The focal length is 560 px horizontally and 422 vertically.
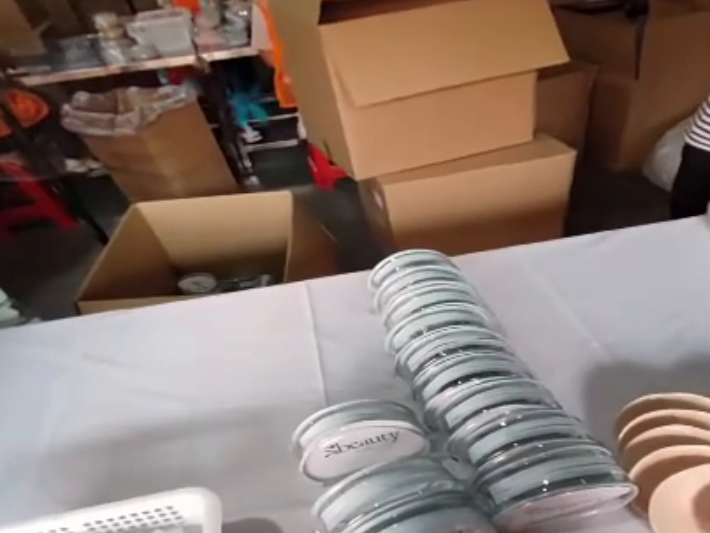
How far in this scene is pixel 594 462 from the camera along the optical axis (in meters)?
0.540

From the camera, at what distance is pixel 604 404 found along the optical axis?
0.720 m

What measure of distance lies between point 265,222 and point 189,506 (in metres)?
1.503

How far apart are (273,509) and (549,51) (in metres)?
1.721

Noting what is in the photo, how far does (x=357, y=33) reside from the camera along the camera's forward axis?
5.597 ft

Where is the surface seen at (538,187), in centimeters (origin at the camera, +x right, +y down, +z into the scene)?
(63.4, -34.9, 200.0)

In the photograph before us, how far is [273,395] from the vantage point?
2.807 ft

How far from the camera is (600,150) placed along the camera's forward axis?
2.880 m

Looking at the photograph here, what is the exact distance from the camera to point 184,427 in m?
0.825

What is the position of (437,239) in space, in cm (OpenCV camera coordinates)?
(31.7, -12.7, 219.1)

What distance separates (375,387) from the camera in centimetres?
81.3

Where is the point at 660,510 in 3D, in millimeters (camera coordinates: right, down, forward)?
(329, 340, 508)

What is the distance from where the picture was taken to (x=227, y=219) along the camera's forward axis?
206.0cm

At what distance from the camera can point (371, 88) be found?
1.696 meters
